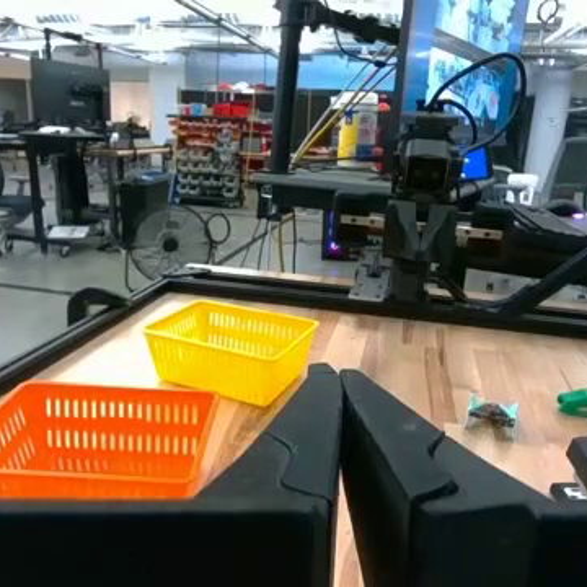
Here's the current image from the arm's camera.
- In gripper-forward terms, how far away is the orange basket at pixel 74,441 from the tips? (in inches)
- The orange basket at pixel 74,441: 10.1 in.
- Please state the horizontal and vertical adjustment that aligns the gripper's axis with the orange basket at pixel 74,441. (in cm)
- It's 18.2 cm to the left and 19.3 cm down.
